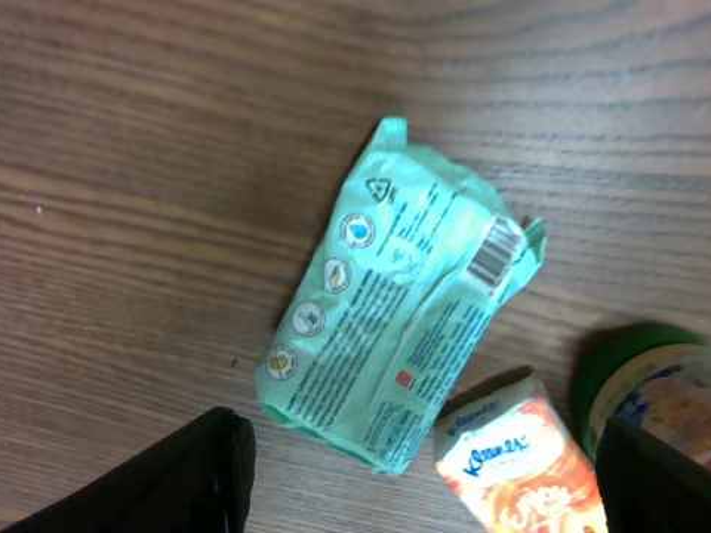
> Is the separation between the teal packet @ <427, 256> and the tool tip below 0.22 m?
yep
